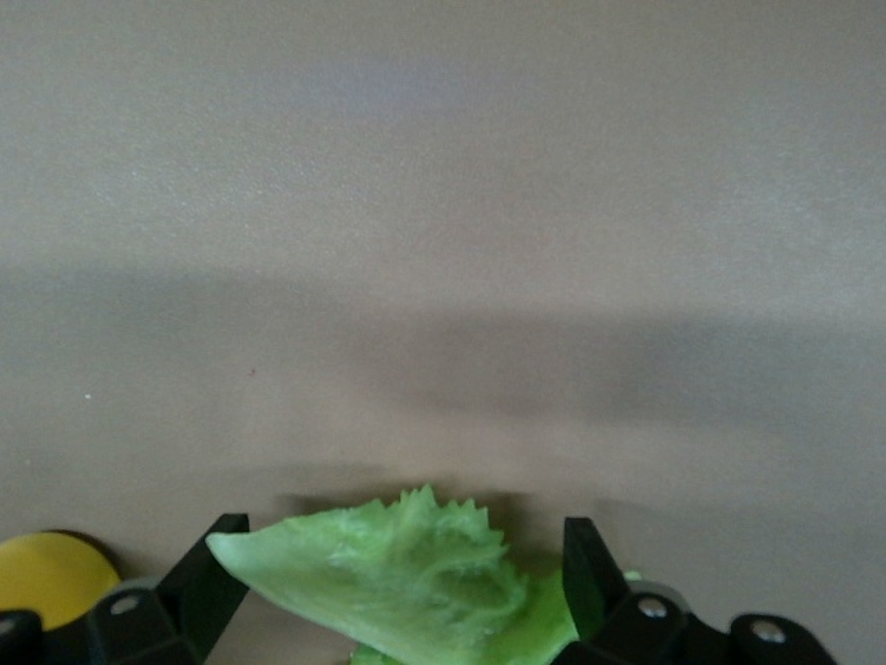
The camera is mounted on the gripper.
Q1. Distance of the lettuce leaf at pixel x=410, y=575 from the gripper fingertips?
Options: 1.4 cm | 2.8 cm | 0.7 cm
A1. 2.8 cm

